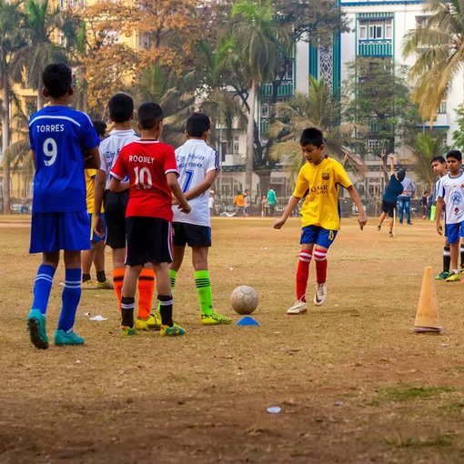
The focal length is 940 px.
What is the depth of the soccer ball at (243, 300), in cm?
866.4
